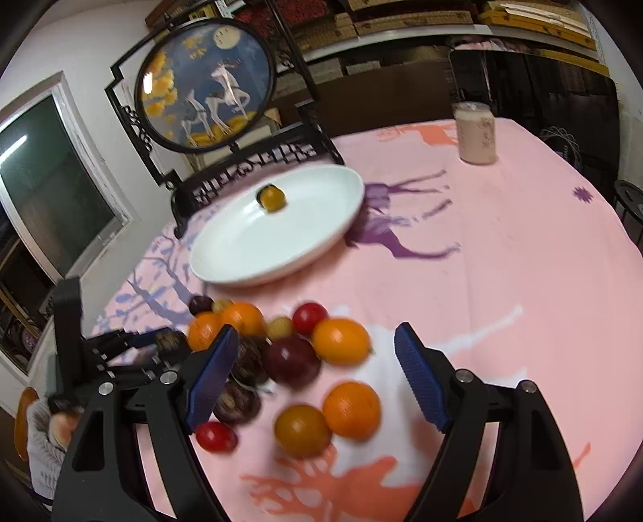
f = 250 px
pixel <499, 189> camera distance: 23.9 centimetres
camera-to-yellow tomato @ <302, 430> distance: 11.9 centimetres
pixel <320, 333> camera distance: 16.8 centimetres
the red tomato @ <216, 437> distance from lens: 13.5 centimetres
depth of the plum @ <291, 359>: 15.8 centimetres
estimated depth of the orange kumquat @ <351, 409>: 11.9 centimetres
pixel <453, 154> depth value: 34.0 centimetres
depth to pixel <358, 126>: 102.1 centimetres
